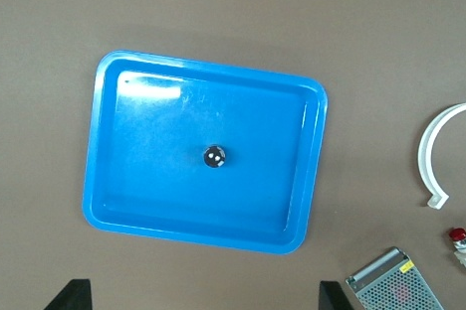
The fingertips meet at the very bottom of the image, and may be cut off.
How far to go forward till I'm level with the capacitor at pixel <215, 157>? 15.0in more.
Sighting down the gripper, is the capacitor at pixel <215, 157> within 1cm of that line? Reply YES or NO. NO
